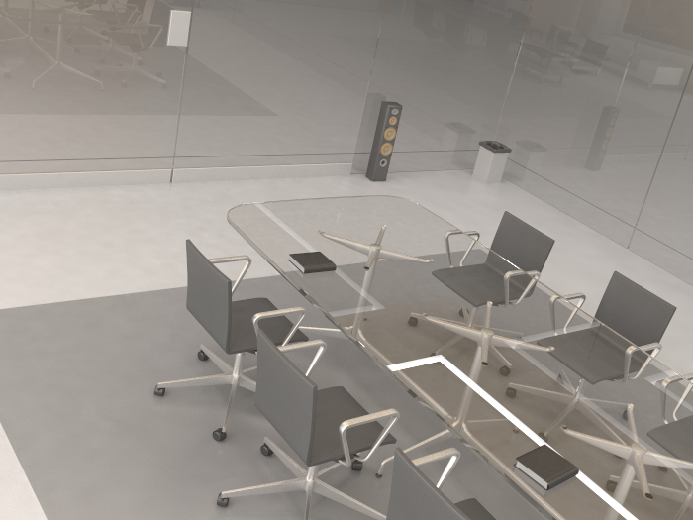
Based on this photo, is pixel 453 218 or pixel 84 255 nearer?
pixel 84 255

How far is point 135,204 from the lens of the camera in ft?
20.8

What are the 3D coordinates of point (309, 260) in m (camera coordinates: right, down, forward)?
(-0.18, 0.00, 4.29)

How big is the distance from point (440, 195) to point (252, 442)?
4.12m

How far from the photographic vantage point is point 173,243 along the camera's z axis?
5904 millimetres

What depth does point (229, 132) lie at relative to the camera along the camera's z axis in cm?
693

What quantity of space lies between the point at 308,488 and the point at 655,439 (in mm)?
1448

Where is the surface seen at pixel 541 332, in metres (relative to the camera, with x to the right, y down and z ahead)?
(0.93, 0.34, 4.15)

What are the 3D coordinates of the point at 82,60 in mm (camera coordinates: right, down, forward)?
(-1789, -1352, 6022)

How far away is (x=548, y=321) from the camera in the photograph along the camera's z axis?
4.27 m

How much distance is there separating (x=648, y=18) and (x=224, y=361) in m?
4.70

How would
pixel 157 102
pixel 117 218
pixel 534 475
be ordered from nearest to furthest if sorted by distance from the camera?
1. pixel 534 475
2. pixel 117 218
3. pixel 157 102

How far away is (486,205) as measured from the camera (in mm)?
7815

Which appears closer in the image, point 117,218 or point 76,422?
point 76,422

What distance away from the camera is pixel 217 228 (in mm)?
6254

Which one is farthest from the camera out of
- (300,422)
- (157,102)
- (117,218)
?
(157,102)

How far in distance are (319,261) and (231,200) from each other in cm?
262

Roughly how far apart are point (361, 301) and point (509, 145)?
4.90m

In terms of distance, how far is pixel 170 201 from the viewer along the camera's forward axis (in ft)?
21.4

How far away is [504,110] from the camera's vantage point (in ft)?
28.0

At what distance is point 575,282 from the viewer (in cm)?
663

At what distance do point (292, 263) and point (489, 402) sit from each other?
1.27 metres

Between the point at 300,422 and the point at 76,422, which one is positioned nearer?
the point at 300,422
